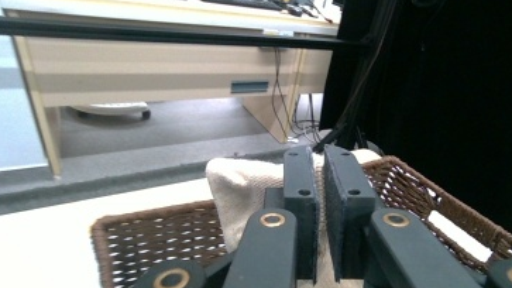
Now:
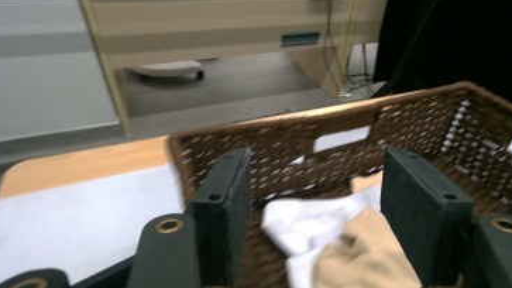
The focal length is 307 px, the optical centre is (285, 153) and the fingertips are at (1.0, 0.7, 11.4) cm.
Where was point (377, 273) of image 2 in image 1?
out of view
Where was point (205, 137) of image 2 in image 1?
[133, 221]
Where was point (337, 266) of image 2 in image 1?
out of view
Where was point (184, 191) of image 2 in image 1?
out of view
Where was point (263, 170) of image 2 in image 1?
[197, 247]
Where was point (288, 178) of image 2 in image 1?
[224, 252]
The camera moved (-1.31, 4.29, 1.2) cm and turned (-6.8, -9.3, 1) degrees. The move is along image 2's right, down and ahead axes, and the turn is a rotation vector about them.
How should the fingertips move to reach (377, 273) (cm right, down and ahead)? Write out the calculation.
In image 1: out of view, so can't triangulate
Depth: about 26.4 cm
Right of the camera = (x - centre x) * depth / focal length = (377 - 285) * 26.4 / 307 = 7.9 cm
Down from the camera = (y - centre y) * depth / focal length = (273 - 153) * 26.4 / 307 = 10.3 cm
Offset = (right, down, depth) - fingertips = (7.9, 10.3, 26.4) - (1.0, 0.7, 11.4) = (6.9, 9.6, 15.0) cm
Between the fingers? no
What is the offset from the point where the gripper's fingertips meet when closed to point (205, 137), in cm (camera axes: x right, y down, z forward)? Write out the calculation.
In image 1: (133, 221)
Lens distortion: small
Corrected for the turn = (133, 221) rotated by (6.8, 9.3, -1) degrees = (194, 183)
Shift in y = 183 - 137 = 46 px
Pixels from centre = 183 - 153 = 30 px
Depth = (focal length * move down - pixels from centre * move ahead) / shift = (307 * 4.29 - 30 * 1.2) / 46 = (1317.03 - 36) / 46 = 1281.03 / 46 = 27.8 cm
Right of the camera = (x - centre x) * depth / focal length = (205 - 285) * 27.8 / 307 = -7.2 cm
Down from the camera = (y - centre y) * depth / focal length = (137 - 153) * 27.8 / 307 = -1.4 cm
Offset = (right, down, depth) - fingertips = (-7.2, -1.4, 27.8) - (1.0, 0.7, 11.4) = (-8.2, -2.1, 16.4) cm
Between the fingers? no
